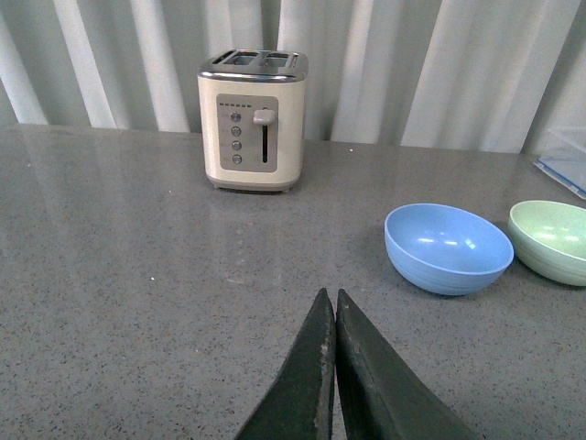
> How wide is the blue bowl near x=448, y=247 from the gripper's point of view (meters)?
~0.127 m
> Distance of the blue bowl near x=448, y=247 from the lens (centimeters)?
~44.2 cm
